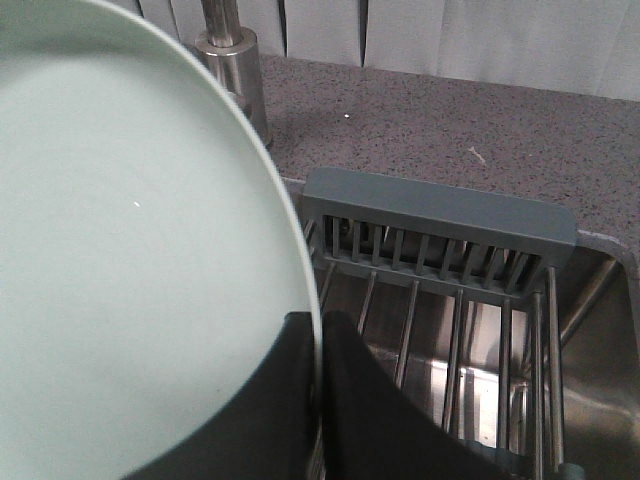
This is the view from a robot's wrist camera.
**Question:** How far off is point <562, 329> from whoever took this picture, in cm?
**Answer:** roughly 38.7 cm

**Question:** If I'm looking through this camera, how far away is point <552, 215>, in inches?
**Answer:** roughly 13.8 in

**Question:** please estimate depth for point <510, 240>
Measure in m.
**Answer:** roughly 0.345 m

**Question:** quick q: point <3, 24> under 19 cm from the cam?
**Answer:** yes

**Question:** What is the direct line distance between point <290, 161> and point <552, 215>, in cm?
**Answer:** roughly 20.1 cm

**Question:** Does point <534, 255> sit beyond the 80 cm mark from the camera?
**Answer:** no

